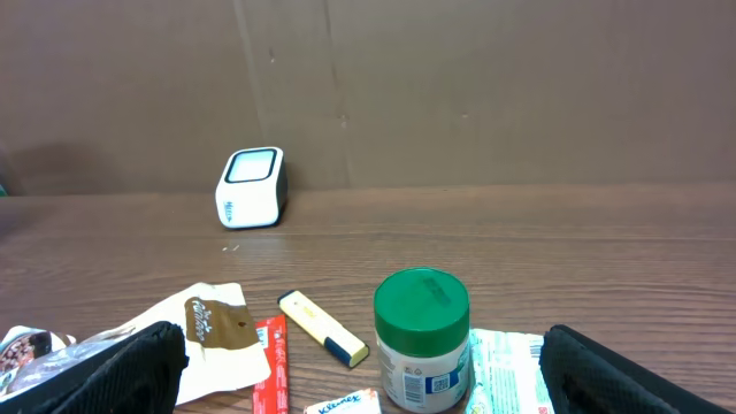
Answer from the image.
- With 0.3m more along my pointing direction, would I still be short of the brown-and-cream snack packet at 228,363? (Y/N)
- N
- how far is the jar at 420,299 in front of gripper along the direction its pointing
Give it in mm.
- Approx. 131mm
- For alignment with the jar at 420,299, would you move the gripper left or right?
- Right
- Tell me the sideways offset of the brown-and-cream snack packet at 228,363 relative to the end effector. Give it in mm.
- Left 113mm
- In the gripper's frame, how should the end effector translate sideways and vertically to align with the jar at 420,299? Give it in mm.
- Right 37mm, down 91mm
